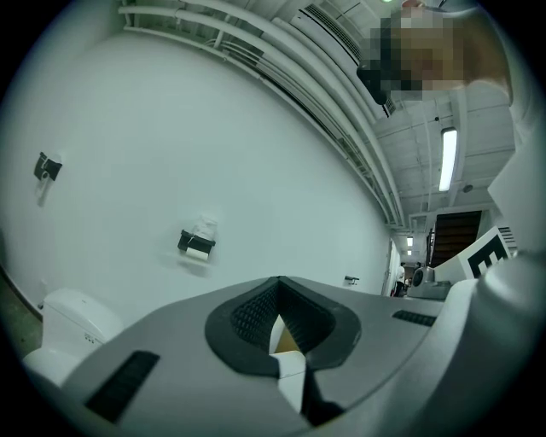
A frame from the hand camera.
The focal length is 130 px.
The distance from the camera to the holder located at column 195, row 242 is 0.521 metres.
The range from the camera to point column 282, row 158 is 0.948 metres.
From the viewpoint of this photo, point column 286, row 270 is 0.890 metres away.
